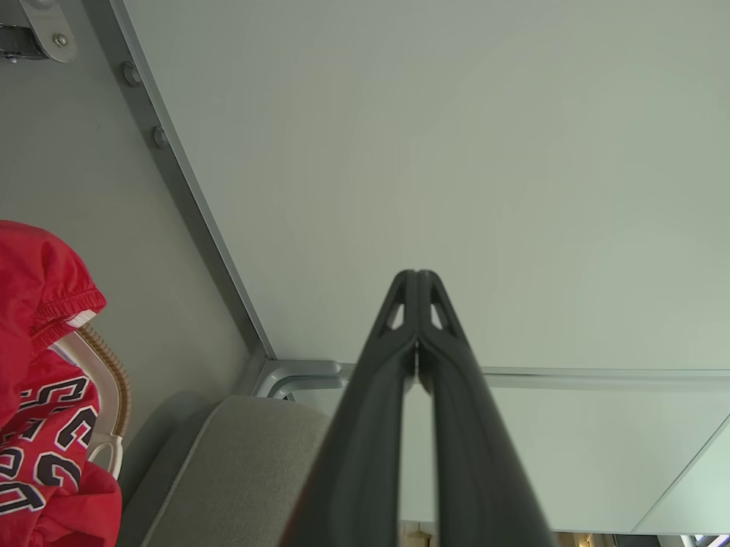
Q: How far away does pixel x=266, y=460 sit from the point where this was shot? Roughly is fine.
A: approximately 23 inches
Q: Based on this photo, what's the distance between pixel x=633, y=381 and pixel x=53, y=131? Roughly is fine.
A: approximately 45 inches
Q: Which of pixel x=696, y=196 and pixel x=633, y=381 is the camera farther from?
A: pixel x=633, y=381
